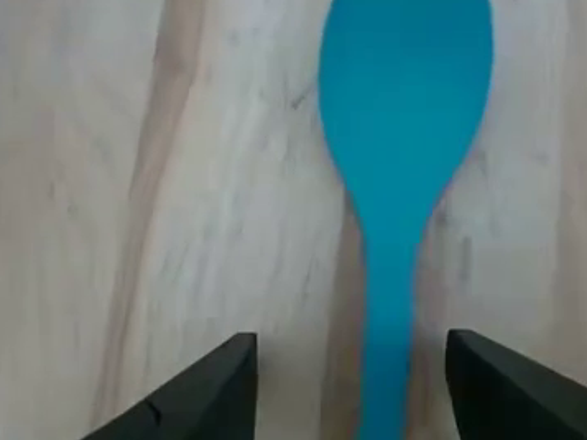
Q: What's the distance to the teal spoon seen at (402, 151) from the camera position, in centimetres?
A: 10.9 centimetres
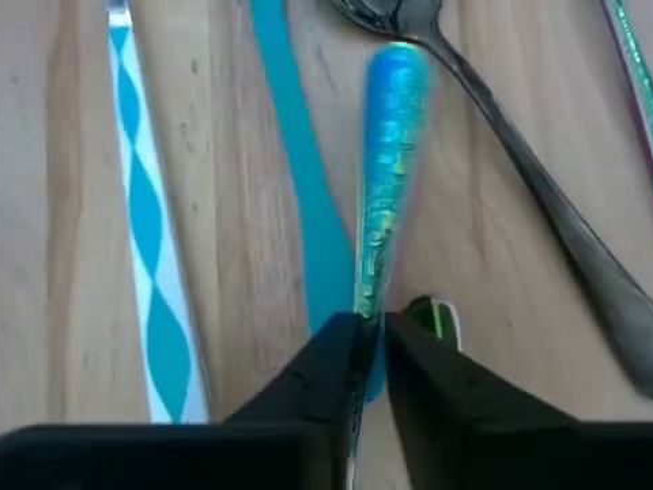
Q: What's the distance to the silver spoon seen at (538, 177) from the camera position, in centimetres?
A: 11.4 centimetres
